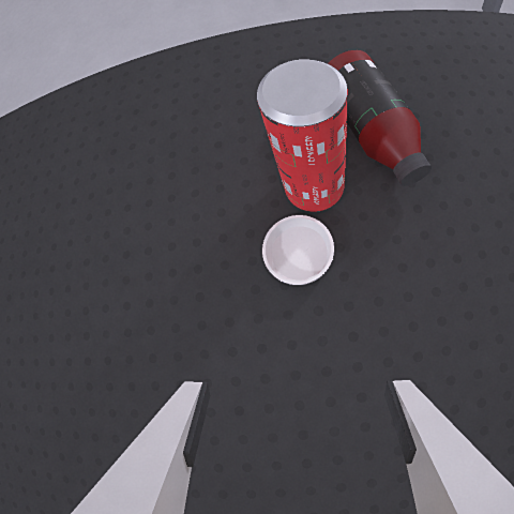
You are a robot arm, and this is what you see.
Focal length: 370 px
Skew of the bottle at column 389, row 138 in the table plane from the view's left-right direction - 69 degrees
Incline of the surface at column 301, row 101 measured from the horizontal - 0 degrees
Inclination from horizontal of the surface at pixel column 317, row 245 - 0 degrees
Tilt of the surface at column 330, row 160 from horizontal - 90 degrees
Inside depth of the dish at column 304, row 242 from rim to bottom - 0.011 metres
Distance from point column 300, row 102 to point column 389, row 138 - 0.112 metres
